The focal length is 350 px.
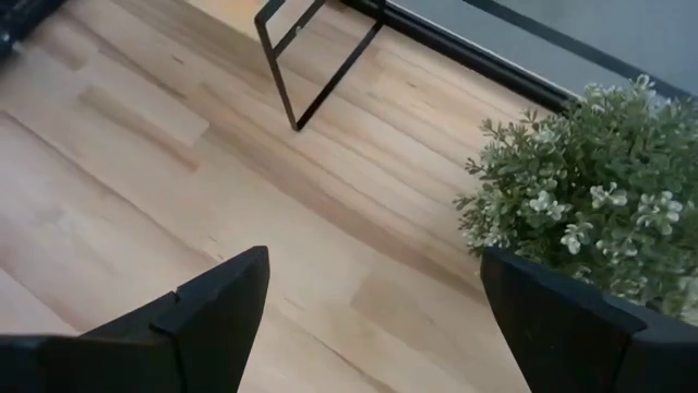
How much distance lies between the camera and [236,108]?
0.457m

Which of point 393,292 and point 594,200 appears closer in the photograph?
point 594,200

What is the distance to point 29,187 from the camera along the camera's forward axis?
0.428m

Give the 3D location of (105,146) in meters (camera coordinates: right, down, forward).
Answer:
(-0.304, -0.065, 0.443)

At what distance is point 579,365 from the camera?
6.8 centimetres

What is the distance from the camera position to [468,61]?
1.525ft

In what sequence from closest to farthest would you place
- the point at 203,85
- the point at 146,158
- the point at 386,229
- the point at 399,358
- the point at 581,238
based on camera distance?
the point at 581,238 < the point at 399,358 < the point at 386,229 < the point at 146,158 < the point at 203,85

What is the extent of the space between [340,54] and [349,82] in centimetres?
4.6

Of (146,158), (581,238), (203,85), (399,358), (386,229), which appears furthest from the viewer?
(203,85)

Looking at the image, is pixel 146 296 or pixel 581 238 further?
pixel 146 296

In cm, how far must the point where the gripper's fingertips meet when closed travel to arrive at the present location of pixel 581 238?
16.3

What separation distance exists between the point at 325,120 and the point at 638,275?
1.133 ft

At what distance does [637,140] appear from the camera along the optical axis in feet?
0.706

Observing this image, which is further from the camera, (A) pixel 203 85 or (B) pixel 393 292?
(A) pixel 203 85

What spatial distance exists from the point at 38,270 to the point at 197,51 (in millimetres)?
329

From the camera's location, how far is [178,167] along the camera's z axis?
43.3cm

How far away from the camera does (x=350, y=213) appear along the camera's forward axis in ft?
1.357

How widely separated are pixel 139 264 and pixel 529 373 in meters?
0.421

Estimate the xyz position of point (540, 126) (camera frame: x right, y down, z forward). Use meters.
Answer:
(0.144, -0.054, 0.261)

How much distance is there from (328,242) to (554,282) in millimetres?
333

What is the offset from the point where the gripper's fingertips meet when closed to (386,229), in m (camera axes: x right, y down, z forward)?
(0.036, 0.017, 0.298)

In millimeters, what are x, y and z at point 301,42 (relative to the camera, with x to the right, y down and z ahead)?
(-61, -215, 486)

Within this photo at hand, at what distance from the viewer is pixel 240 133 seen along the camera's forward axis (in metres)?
0.446

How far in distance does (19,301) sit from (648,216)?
572 mm

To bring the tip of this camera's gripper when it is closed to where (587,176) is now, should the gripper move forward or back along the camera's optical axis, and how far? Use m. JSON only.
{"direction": "forward", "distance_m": 0.114}

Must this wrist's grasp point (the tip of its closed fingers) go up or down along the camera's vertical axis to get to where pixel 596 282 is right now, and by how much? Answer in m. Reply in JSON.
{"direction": "down", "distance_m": 0.032}

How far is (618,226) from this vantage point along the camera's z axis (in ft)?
0.661
